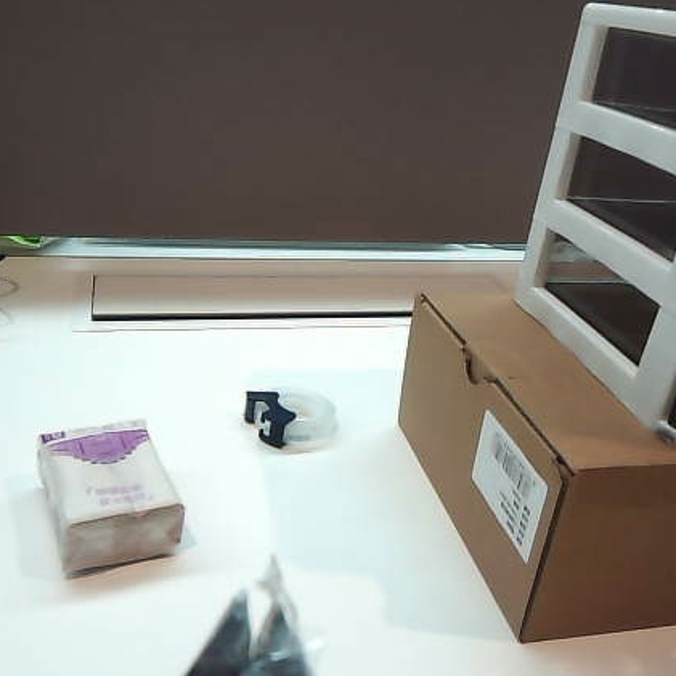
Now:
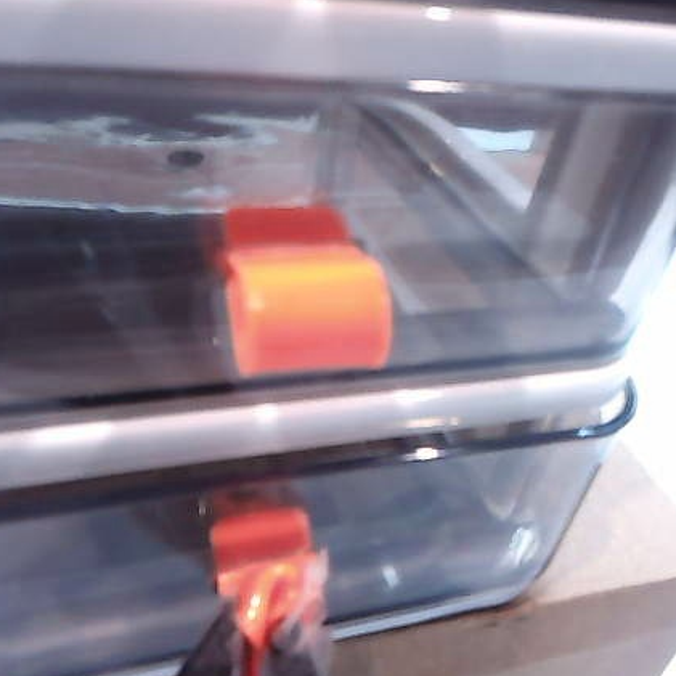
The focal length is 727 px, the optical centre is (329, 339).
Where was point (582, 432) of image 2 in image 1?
out of view
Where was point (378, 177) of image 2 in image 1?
out of view
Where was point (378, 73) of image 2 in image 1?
out of view
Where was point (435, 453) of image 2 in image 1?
out of view
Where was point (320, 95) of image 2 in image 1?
out of view
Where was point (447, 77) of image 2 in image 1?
out of view
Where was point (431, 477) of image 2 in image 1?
out of view
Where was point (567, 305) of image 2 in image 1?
out of view
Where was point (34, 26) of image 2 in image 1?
out of view
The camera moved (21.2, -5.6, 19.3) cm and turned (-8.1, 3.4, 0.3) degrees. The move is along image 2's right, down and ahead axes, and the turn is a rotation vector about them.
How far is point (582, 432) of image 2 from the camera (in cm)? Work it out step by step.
Same point in image 1: out of view, so can't triangulate
Depth by eye ≈ 12.4 cm
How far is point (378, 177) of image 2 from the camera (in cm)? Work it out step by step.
Same point in image 1: out of view, so can't triangulate
Depth by eye ≈ 8.6 cm
